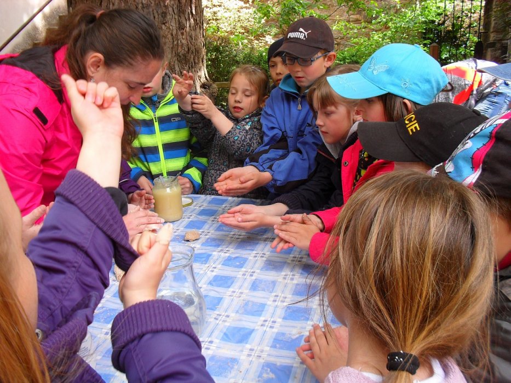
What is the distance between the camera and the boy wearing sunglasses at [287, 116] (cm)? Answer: Depth: 191.3 cm.
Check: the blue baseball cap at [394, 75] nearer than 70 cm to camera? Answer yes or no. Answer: no
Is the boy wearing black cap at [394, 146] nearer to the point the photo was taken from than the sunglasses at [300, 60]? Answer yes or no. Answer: yes
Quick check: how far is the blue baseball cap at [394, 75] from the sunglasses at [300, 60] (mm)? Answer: The distance is about 459 mm.
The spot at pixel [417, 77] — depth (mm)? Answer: The camera is 1443 mm from the spot at pixel [417, 77].
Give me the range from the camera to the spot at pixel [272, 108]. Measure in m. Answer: 1.943 m from the camera.
